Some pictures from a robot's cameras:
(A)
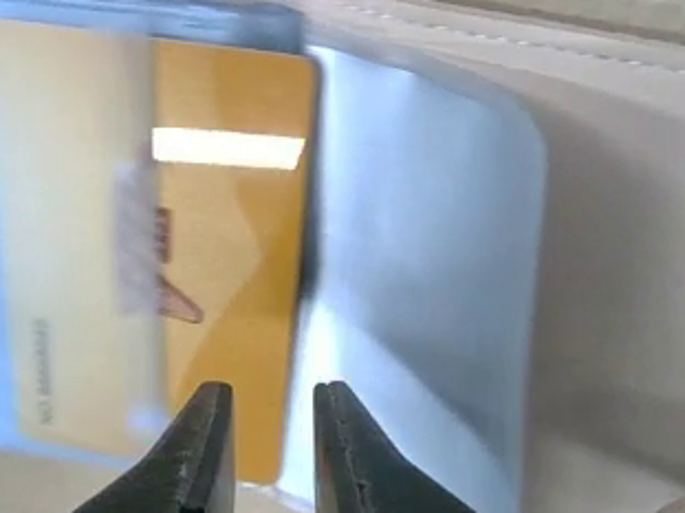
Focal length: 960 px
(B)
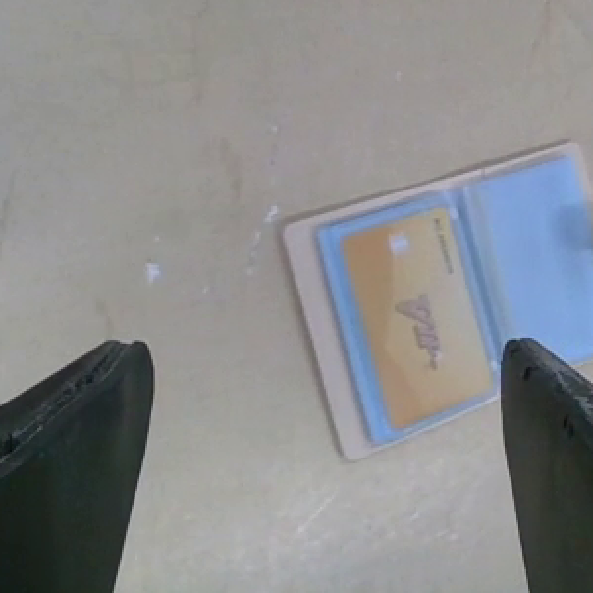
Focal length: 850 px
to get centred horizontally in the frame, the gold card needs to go left.
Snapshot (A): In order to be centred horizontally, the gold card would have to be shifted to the right.
